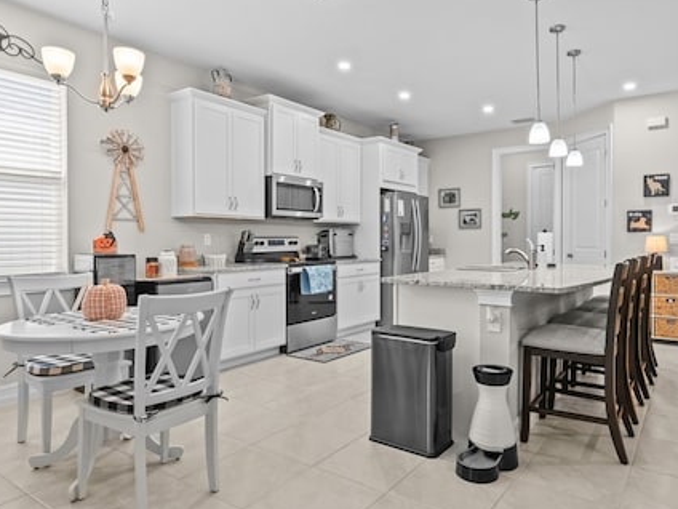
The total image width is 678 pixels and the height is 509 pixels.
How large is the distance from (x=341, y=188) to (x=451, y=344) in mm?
3631

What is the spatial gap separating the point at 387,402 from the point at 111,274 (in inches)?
88.4

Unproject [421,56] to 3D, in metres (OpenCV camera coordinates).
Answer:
(0.74, -1.77, 4.20)

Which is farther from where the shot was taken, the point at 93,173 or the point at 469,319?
the point at 93,173

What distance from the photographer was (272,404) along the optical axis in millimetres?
3356

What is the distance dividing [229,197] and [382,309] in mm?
2555

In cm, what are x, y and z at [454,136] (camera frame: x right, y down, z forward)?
(182, -183, 729)

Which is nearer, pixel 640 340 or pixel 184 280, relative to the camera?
pixel 640 340

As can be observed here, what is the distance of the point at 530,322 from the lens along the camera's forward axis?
275 centimetres

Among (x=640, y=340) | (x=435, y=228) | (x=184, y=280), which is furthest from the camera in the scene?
(x=435, y=228)

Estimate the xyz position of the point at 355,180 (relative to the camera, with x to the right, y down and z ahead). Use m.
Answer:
(0.23, -0.95, 6.07)

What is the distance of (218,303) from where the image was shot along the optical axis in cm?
214

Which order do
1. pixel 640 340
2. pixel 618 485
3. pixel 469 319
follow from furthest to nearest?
pixel 640 340, pixel 469 319, pixel 618 485

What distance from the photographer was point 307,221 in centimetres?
576

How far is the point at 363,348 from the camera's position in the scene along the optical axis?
16.1 ft

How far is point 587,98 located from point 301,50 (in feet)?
10.9

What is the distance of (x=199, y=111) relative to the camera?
4302mm

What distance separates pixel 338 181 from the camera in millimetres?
5821

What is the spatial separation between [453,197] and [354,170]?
2057 mm

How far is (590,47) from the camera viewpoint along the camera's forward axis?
3.79m

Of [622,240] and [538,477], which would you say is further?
[622,240]

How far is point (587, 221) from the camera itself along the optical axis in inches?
225

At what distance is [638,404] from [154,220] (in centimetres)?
402
